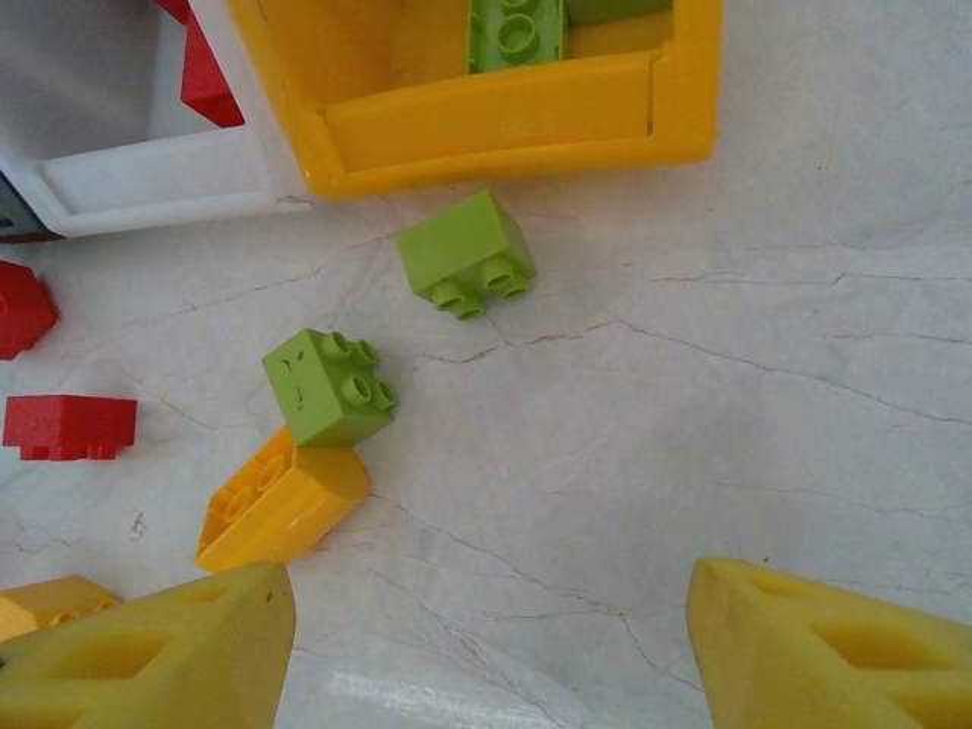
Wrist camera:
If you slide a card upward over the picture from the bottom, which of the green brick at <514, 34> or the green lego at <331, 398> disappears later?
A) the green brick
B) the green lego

A

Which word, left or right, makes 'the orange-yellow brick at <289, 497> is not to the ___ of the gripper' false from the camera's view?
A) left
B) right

A

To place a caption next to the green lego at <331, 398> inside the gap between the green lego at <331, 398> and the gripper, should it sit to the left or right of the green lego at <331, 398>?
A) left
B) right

B

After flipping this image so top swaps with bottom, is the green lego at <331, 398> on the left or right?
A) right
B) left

B

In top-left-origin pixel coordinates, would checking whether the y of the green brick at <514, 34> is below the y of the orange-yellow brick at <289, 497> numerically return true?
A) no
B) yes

B

